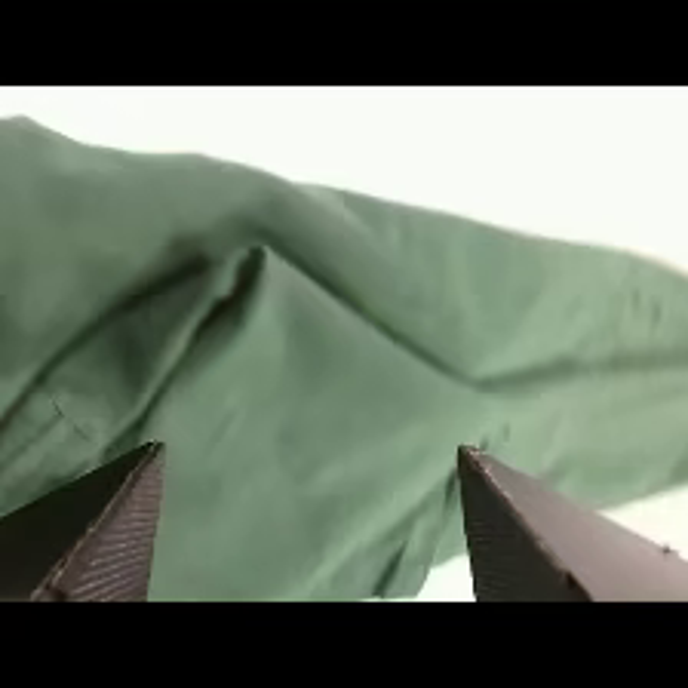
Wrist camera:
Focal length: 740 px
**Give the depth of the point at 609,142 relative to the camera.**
Approximately 33.2 cm

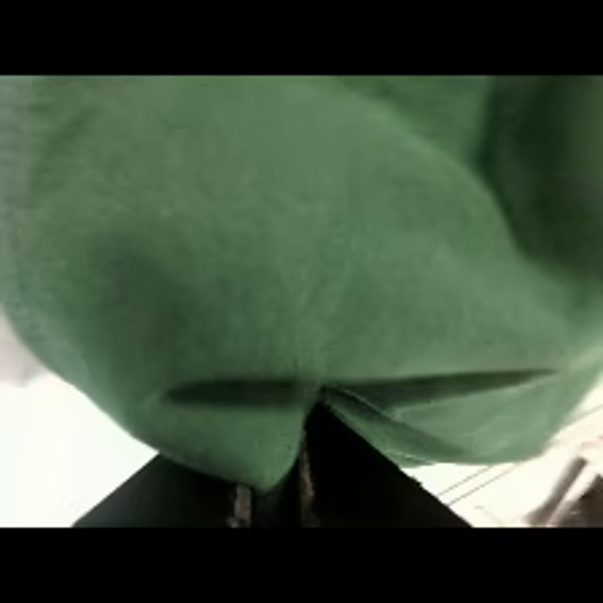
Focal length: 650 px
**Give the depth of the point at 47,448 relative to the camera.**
Approximately 16.1 cm

